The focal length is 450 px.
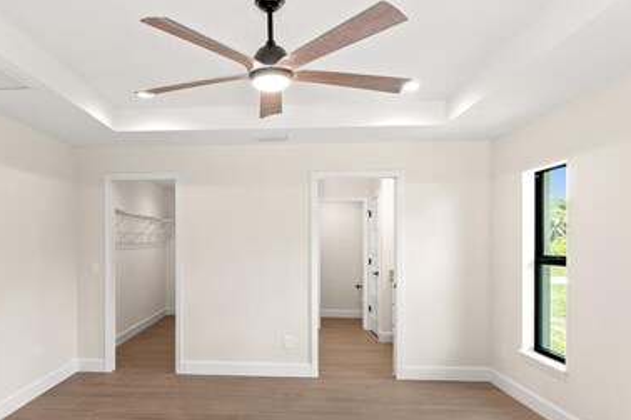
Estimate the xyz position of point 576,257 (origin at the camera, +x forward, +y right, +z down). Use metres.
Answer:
(3.48, 1.78, 0.35)

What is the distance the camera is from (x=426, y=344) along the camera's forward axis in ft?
15.3

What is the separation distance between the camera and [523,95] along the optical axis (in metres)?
3.42

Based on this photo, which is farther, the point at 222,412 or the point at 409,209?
the point at 409,209

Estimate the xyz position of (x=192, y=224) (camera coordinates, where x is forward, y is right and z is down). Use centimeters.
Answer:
(459, -131, 15)

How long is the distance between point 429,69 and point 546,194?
157 cm

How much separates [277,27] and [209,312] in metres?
3.01

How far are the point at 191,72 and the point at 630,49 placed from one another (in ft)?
8.26

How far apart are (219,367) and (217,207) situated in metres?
1.66

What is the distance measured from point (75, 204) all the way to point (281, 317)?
2.48 metres

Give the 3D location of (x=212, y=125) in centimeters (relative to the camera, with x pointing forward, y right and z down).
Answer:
(400, -94, -74)

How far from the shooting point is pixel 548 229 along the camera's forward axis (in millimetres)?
4099

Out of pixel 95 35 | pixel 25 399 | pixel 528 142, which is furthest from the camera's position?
pixel 528 142

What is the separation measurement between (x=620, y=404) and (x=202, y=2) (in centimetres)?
335

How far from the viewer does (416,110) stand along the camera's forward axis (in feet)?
13.7

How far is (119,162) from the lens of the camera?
4.54 metres

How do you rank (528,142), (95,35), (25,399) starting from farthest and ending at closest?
(528,142) > (25,399) > (95,35)

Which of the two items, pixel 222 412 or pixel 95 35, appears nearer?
pixel 95 35

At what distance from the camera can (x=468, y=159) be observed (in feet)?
15.8

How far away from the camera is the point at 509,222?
4.39m

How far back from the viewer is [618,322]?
3054 millimetres

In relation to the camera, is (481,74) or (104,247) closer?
(481,74)

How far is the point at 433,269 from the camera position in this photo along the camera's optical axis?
4.72 meters
